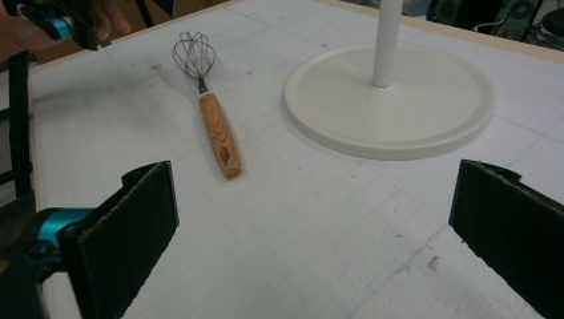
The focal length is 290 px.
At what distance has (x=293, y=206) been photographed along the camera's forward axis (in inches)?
8.57

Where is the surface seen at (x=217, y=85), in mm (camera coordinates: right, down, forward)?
(-82, -94, 369)

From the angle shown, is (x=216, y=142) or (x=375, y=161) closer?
(x=375, y=161)

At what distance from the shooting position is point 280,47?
42.9 centimetres

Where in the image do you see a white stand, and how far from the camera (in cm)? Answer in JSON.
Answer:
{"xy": [391, 100], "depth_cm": 28.0}

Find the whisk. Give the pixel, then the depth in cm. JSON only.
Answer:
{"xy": [212, 109], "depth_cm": 29.2}

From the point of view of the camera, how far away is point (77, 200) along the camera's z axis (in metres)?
0.25

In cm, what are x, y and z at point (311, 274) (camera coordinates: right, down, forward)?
(1.9, 7.1, 17.8)

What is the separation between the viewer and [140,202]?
74mm

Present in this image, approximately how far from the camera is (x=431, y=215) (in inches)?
7.71

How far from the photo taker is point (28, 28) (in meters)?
0.29

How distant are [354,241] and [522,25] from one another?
1.67 metres

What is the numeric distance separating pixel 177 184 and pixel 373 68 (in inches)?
9.60

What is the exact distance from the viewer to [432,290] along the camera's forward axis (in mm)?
162

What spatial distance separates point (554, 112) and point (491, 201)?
0.865 ft

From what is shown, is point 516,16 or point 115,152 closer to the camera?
point 115,152

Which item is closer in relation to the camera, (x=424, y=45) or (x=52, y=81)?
(x=424, y=45)

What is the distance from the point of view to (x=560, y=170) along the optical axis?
0.21 m

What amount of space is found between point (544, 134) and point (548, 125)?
0.047 ft
